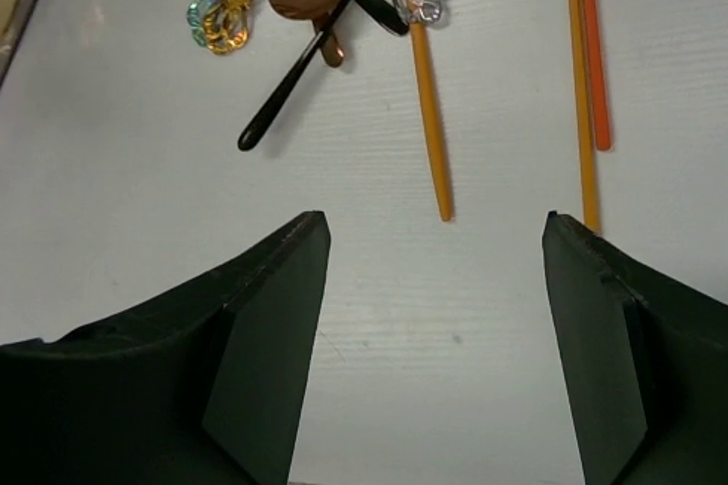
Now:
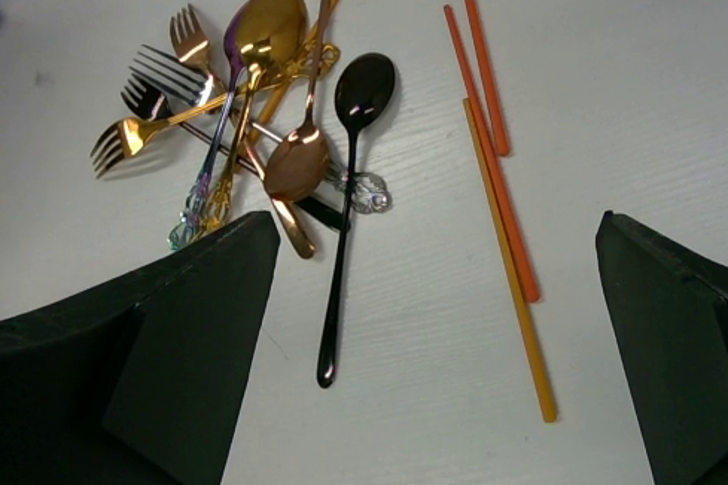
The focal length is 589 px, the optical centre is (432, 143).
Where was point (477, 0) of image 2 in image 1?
out of view
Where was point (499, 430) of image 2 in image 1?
[534, 274]
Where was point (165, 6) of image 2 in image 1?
out of view
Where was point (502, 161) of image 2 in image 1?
out of view
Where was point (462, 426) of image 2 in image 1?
[494, 263]
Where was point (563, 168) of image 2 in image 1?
[672, 3]
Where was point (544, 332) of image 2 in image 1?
[605, 184]
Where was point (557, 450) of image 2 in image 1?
hidden
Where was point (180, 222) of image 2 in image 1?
out of view
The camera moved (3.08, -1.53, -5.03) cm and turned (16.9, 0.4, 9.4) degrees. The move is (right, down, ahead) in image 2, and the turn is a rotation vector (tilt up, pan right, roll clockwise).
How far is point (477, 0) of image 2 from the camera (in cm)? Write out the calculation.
Same point in image 1: out of view, so can't triangulate
Depth by eye ≈ 36.8 cm
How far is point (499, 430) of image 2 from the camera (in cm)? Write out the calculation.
Same point in image 1: (534, 274)
Lens distortion: small
Without the rotation = (534, 274) rotated by (-16.9, -0.4, -9.4) degrees = (579, 453)
Parallax in x = 579 − 499 = 80 px
Pixels from centre = 579 − 432 = 147 px
Depth = (focal length × move right − pixels from centre × move ahead) / parallax = (589 × 3.08 − 147 × (-5.03)) / 80 = (1814.12 − (-739.41)) / 80 = 2553.53 / 80 = 31.9 cm
